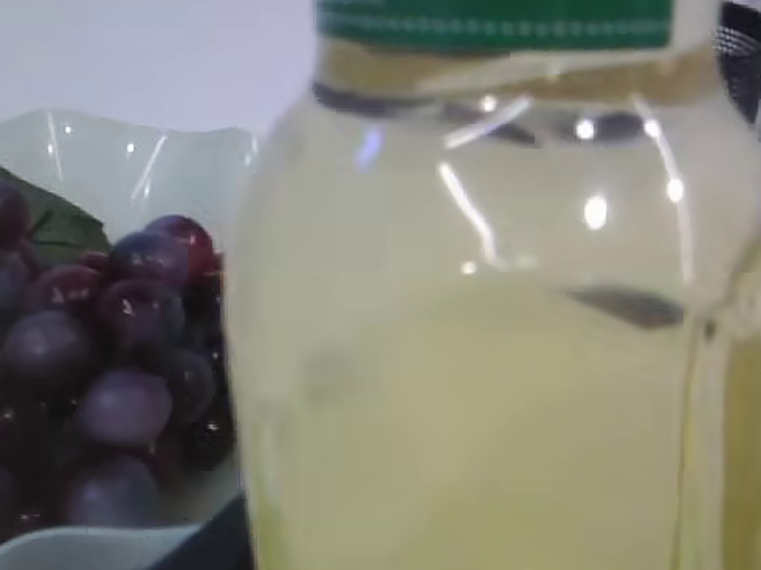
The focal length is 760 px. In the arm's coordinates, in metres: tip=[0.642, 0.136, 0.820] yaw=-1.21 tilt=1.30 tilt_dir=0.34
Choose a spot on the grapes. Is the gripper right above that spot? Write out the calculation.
Grapes: at (96, 378)
Going straight down, the gripper lands: below the image
Gap right in the image ≈ -0.086 m
Gap up in the image ≈ 0.049 m
Image right, in the arm's axes = (cos(yaw), sin(yaw)) = (cos(-1.21), sin(-1.21)) = (0.353, -0.936)
Image up, in the arm's axes = (-sin(yaw), cos(yaw)) = (0.936, 0.353)
Move = gap right × image right + gap up × image up = -0.086 × (0.353, -0.936) + 0.049 × (0.936, 0.353) = (0.016, 0.098) m
New position = tip + move = (0.642, 0.136) + (0.016, 0.098) = (0.658, 0.234) m
Length of the move = √(0.016² + 0.098²) = 0.099 m
Lined up (within 0.02 m)? 0.099 ≥ 0.02, so no
